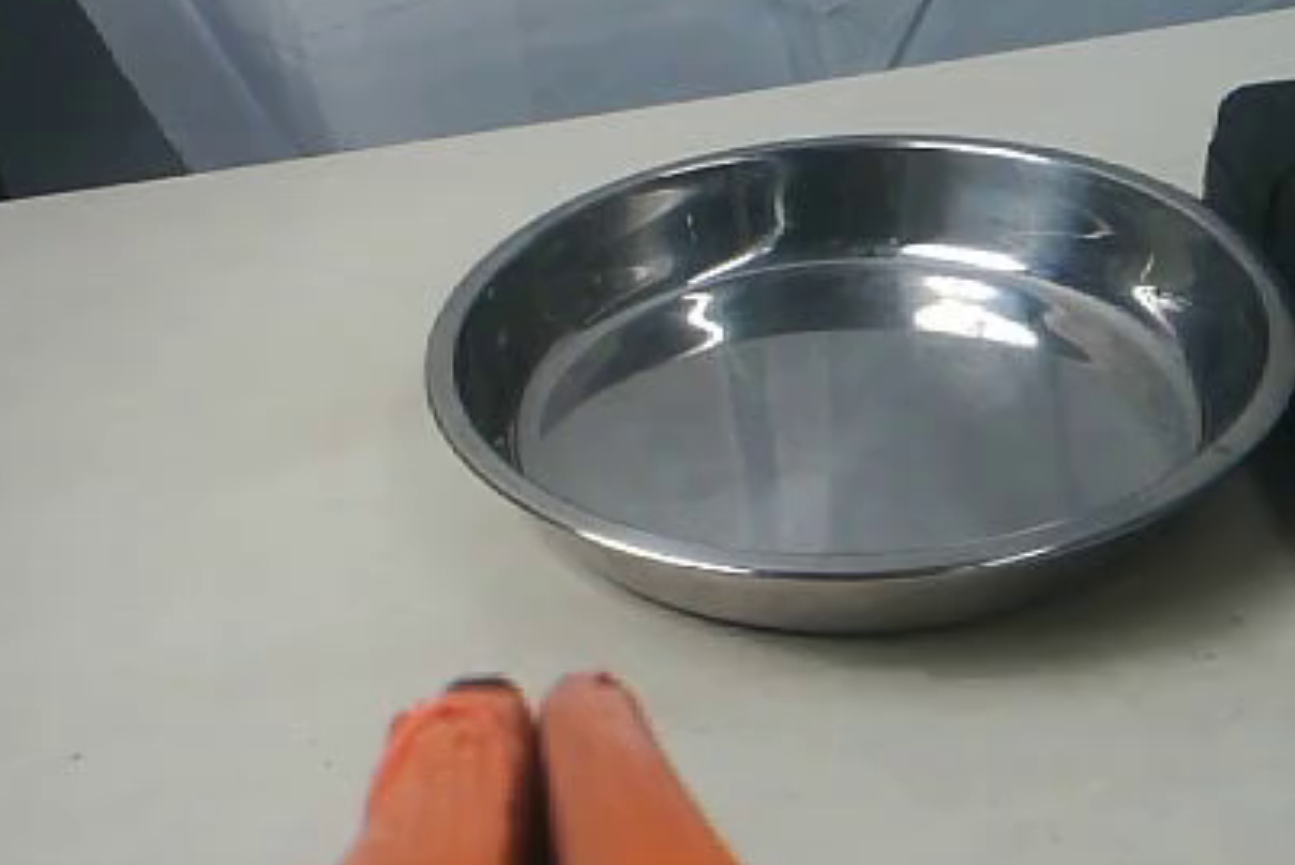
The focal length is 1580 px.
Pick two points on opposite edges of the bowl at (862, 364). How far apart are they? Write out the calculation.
True span ≈ 21.9 cm
Opposite edges: (428, 384), (1293, 384)
Span in pixels = 1293 - 428 = 865 px
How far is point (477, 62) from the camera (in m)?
0.796
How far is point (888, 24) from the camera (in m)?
0.778
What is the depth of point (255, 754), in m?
0.390
